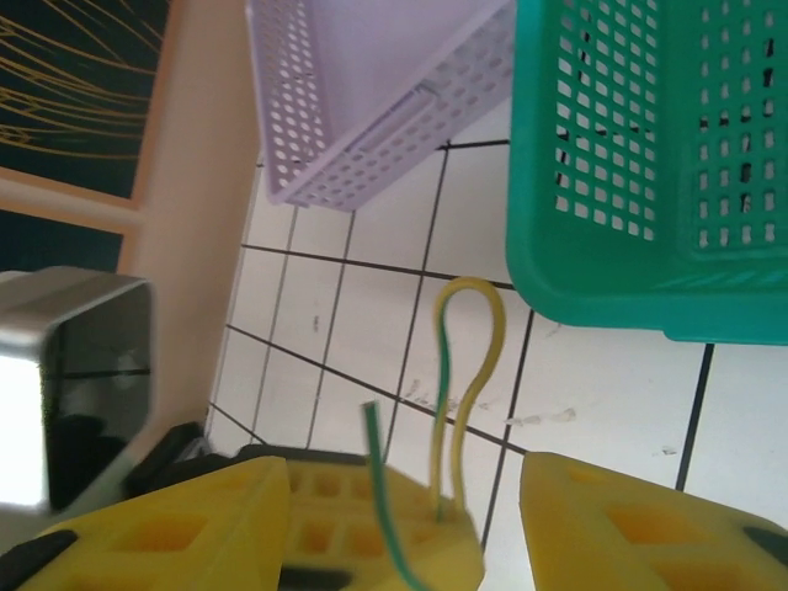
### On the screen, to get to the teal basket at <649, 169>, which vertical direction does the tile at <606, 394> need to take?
up

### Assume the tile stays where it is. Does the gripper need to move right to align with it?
yes

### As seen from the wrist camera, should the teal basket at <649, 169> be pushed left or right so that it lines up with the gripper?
left

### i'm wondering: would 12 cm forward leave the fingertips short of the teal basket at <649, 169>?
yes

